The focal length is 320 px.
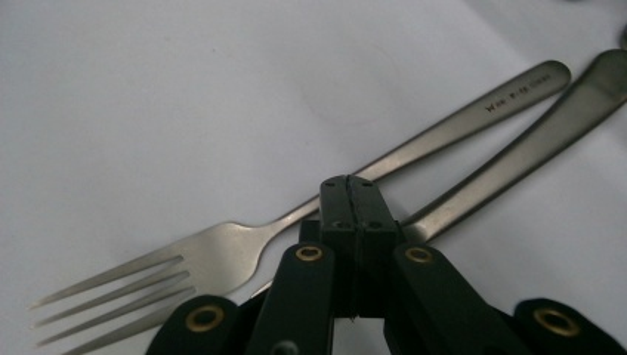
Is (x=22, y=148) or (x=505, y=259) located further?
(x=22, y=148)

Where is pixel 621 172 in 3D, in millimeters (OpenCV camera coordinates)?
(107, -2, 110)

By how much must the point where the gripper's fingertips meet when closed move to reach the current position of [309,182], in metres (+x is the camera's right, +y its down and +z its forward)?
(-0.010, -0.005, 0.005)

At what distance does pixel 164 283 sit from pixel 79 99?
0.291ft

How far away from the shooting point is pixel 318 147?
12.1cm

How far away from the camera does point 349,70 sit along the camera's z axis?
0.13 metres

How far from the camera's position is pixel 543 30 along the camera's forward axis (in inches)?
5.06

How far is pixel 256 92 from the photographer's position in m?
0.13

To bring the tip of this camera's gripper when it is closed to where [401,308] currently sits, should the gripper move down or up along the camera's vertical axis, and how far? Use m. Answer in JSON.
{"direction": "down", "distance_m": 0.020}

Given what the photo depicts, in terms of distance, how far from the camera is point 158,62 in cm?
13.8

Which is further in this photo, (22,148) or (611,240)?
(22,148)

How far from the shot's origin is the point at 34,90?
0.14 metres

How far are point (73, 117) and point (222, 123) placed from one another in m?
0.07

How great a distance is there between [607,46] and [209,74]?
15.8cm

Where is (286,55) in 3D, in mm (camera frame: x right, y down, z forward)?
(-11, -51, 134)

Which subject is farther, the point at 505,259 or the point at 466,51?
the point at 466,51

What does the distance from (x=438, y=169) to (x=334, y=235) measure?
6.1 centimetres

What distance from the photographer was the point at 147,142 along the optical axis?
12.8cm

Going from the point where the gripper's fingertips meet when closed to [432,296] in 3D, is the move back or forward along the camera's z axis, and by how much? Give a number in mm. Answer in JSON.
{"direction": "back", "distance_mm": 57}

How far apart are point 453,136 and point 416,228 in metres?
0.04

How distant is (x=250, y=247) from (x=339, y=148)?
48 mm

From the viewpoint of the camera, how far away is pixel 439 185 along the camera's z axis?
0.11 metres

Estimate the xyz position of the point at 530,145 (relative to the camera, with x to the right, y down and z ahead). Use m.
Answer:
(0.076, -0.011, 0.111)

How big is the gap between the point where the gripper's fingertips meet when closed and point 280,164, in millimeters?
25

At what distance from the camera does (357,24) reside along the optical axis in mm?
136
